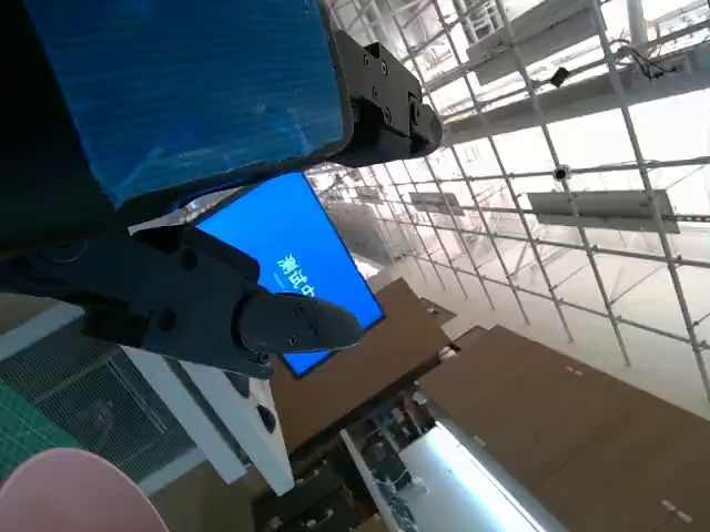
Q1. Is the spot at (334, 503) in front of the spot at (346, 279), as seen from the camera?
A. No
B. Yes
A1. A

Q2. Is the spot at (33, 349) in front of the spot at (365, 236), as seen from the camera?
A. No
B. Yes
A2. B

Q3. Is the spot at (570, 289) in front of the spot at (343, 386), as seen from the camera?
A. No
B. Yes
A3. A

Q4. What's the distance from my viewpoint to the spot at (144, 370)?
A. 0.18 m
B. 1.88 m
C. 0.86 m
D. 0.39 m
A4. C

